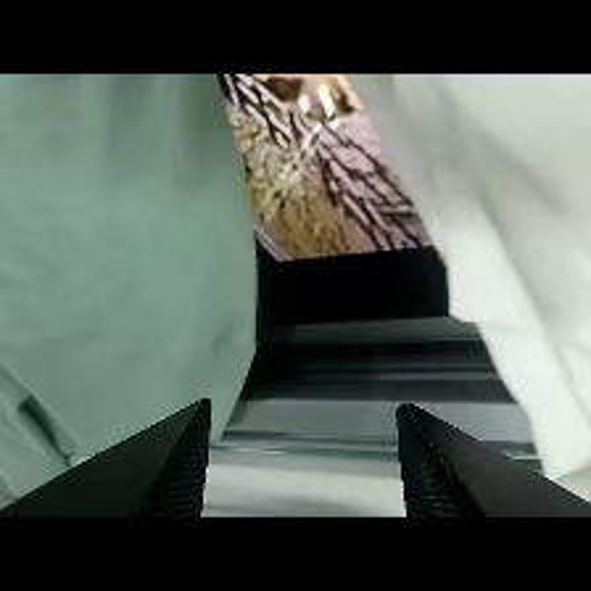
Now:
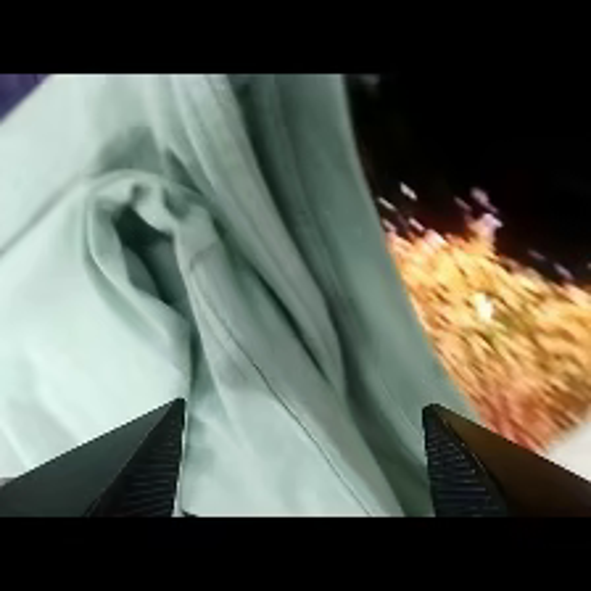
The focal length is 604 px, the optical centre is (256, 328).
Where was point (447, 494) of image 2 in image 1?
on the gripper
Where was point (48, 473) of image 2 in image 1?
on the gripper
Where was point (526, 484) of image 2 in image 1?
on the gripper
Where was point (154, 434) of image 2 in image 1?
on the gripper
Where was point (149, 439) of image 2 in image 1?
on the gripper
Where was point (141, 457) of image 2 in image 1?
on the gripper
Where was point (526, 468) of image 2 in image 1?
on the gripper
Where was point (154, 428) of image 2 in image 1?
on the gripper
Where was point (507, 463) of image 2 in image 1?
on the gripper
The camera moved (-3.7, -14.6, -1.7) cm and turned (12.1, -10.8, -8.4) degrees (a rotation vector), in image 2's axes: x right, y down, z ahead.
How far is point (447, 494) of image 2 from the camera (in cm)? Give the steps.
Match in image 1: it moves with the camera, so can't triangulate
Estimated depth ≈ 14.8 cm
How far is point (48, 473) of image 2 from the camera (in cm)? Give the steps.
Match in image 1: it moves with the camera, so can't triangulate
Estimated depth ≈ 11.5 cm
